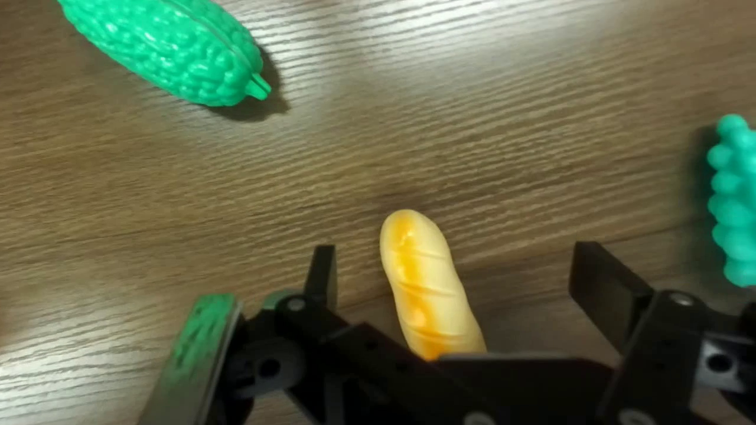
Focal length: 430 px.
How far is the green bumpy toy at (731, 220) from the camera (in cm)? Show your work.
Real size ≈ 7.2 cm
Edges: (731, 114), (731, 281)
Size in pixels = 281 − 114 = 167 px
Distance = focal length × real size / size in pixels = 430 × 7.2 / 167 = 18.5 cm
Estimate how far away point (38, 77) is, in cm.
21.1
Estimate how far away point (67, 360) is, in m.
0.22
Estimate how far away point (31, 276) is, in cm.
22.1
